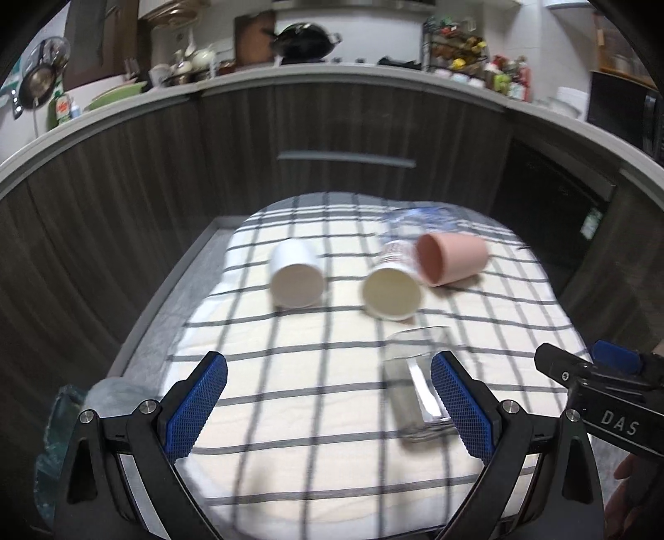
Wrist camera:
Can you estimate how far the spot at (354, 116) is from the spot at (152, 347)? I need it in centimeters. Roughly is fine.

Approx. 121 cm

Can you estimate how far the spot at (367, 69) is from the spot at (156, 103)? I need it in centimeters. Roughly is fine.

Approx. 81 cm

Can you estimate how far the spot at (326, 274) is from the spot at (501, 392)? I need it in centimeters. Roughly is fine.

Approx. 28 cm

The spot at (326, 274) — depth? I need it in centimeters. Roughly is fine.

Approx. 36 cm

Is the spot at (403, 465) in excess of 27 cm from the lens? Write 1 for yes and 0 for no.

0

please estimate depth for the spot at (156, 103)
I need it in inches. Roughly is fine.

Approx. 24 in

